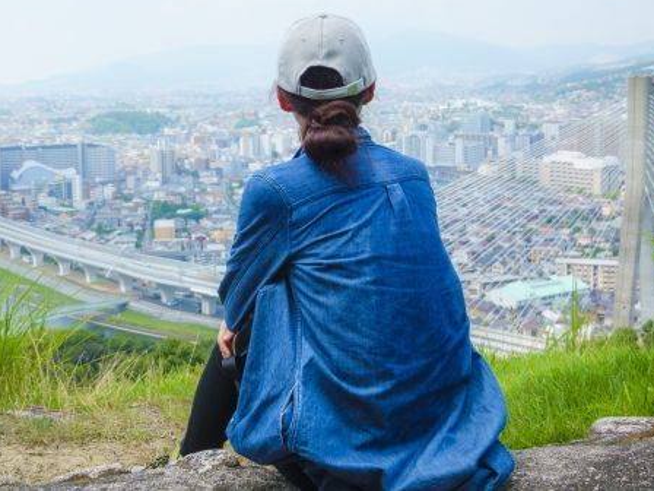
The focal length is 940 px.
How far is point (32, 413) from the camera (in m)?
2.52
